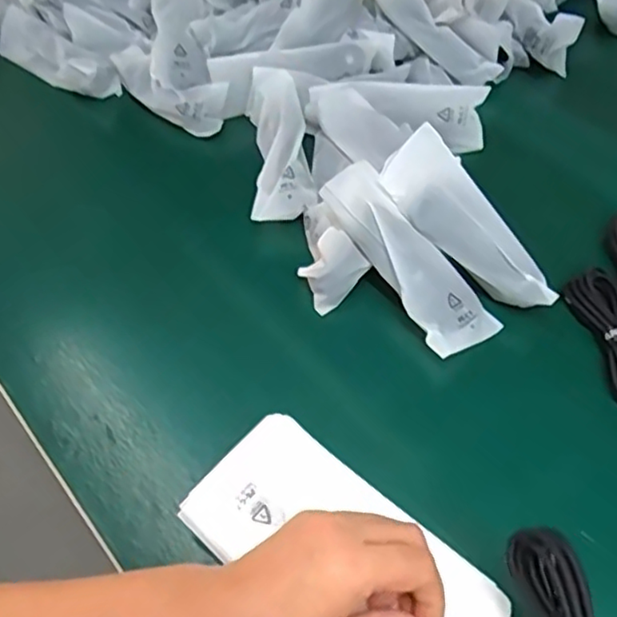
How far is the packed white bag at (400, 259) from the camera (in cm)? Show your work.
Edges: (334, 176), (473, 345)
True size ≈ 15.2 cm
Size in the image = √((473 − 334)² + (345 − 176)²) = 219 px
Focal length ≈ 630 px
Depth = focal length × true size / size in the image = 630 × 15.2 / 219 = 43.7 cm
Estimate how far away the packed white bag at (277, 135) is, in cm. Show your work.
Edges: (279, 69), (284, 220)
True size ≈ 12.4 cm
Size in the image = √((284 − 279)² + (220 − 69)²) = 151 px
Depth = focal length × true size / size in the image = 630 × 12.4 / 151 = 51.7 cm
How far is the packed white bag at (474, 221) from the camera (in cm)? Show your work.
Edges: (418, 128), (547, 306)
True size ≈ 15.6 cm
Size in the image = √((547 − 418)² + (306 − 128)²) = 220 px
Depth = focal length × true size / size in the image = 630 × 15.6 / 220 = 44.7 cm
